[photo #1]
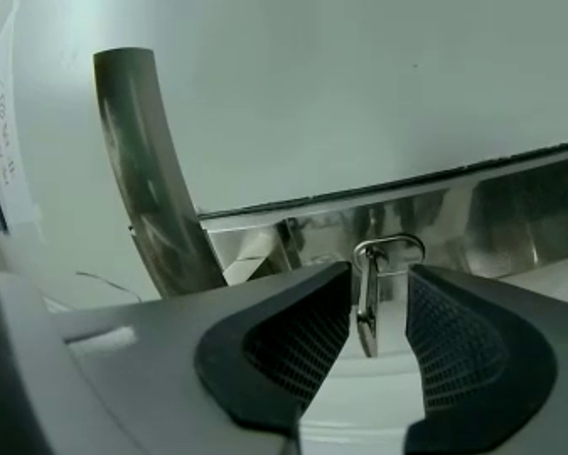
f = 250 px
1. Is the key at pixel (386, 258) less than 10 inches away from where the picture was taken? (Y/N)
Y
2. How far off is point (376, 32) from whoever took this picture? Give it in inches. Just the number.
3.7
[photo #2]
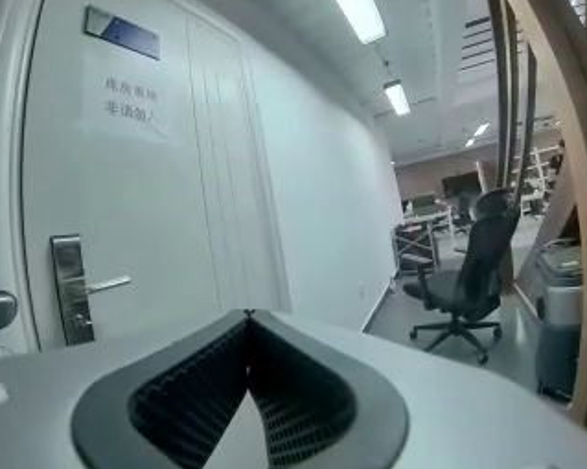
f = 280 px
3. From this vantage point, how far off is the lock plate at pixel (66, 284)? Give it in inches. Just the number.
19.3
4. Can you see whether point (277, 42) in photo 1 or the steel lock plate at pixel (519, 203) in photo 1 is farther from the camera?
point (277, 42) in photo 1
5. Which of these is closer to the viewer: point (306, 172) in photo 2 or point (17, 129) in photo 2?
point (17, 129) in photo 2
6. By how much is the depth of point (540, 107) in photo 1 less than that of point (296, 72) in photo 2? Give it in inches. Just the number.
63.7
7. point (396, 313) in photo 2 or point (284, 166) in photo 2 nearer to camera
point (284, 166) in photo 2
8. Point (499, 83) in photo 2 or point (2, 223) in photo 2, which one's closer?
point (2, 223) in photo 2
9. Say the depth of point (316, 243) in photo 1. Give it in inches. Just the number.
5.6
